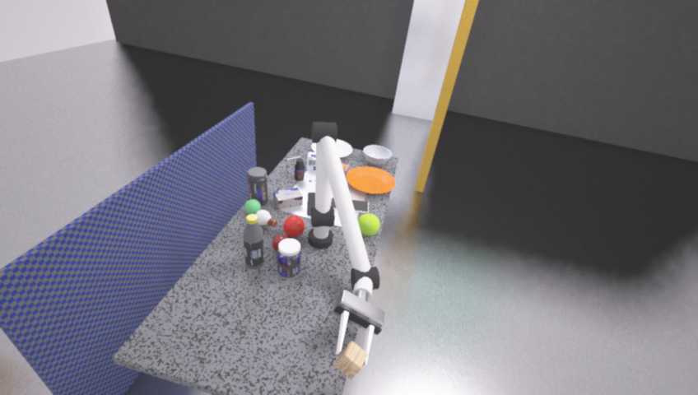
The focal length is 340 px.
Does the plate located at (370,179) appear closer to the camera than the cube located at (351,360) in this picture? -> no
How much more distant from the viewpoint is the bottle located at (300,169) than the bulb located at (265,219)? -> 0.3 metres
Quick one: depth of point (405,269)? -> 2.0 metres
